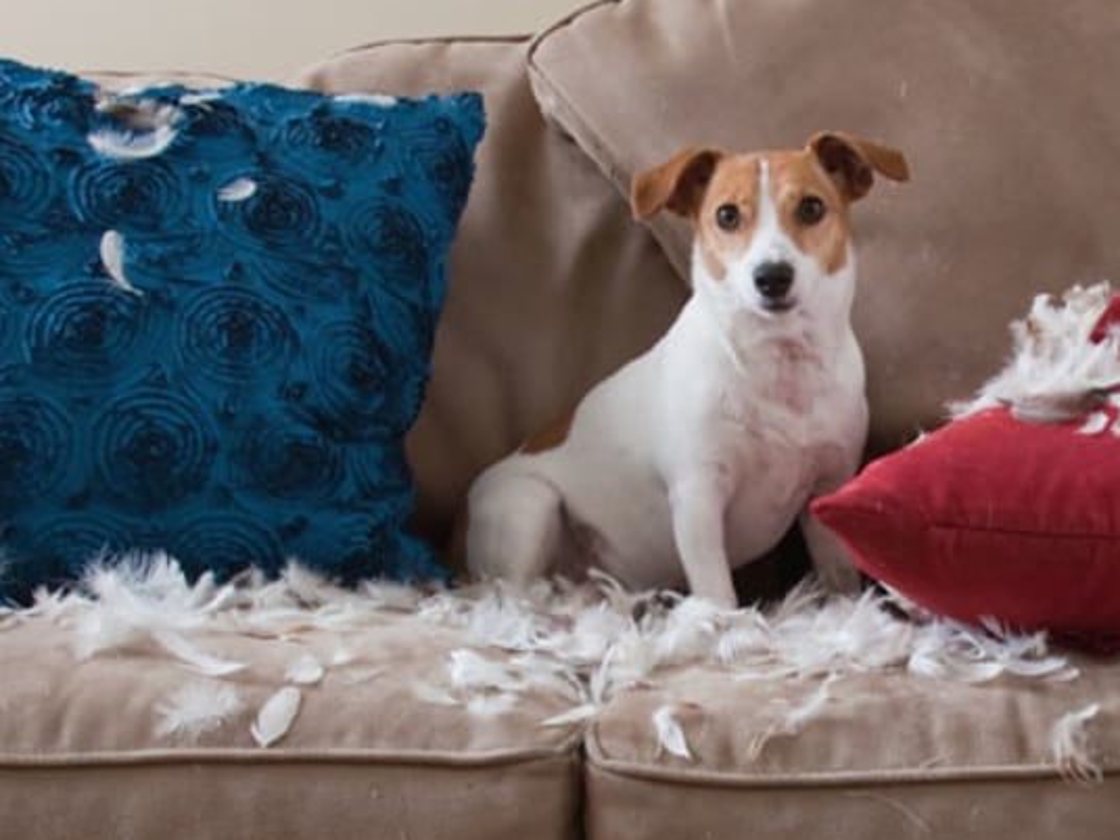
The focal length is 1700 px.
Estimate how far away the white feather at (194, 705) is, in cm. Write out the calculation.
Opposite edges: (155, 727), (240, 692)
Real size: about 5.4 cm
Apparent size = sqrt((240 - 155)^2 + (727 - 692)^2) = 92 px
Distance = focal length * real size / apparent size = 1700 * 5.4 / 92 = 99.8 cm
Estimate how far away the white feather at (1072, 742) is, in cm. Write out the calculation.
Opposite edges: (1089, 702), (1087, 780)
Real size: about 4.4 cm
Apparent size = sqrt((1089 - 1087)^2 + (780 - 702)^2) = 78 px
Distance = focal length * real size / apparent size = 1700 * 4.4 / 78 = 95.9 cm
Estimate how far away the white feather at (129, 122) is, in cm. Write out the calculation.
Opposite edges: (89, 132), (180, 132)
Real size: about 7.6 cm
Apparent size = 180 - 89 = 91 px
Distance = focal length * real size / apparent size = 1700 * 7.6 / 91 = 142.0 cm
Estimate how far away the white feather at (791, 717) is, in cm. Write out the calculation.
Opposite edges: (744, 755), (838, 676)
Real size: about 7.2 cm
Apparent size = sqrt((838 - 744)^2 + (755 - 676)^2) = 123 px
Distance = focal length * real size / apparent size = 1700 * 7.2 / 123 = 99.5 cm
